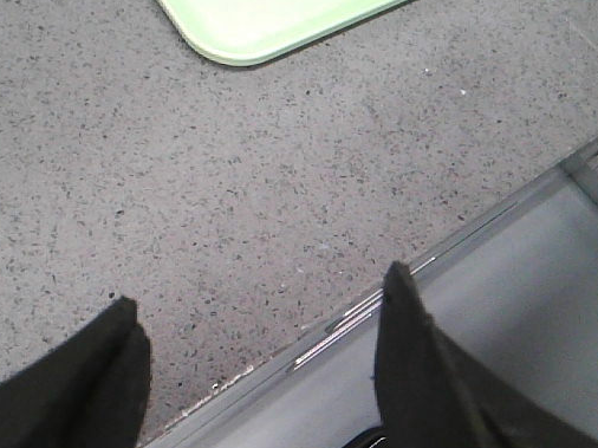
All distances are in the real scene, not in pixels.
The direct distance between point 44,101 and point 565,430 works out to 292 mm.
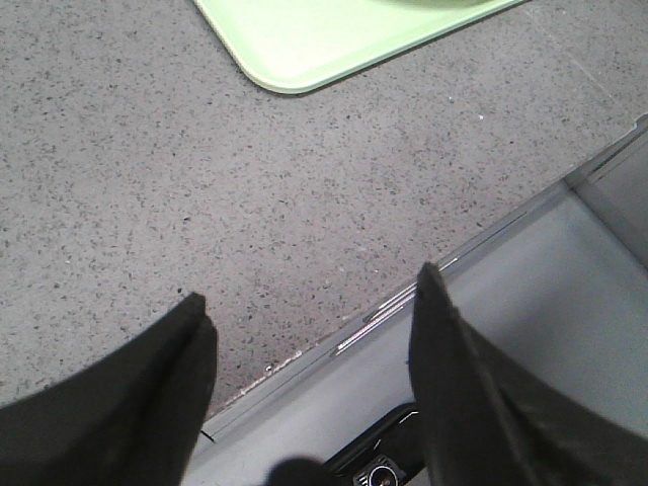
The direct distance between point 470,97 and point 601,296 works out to 926 mm.
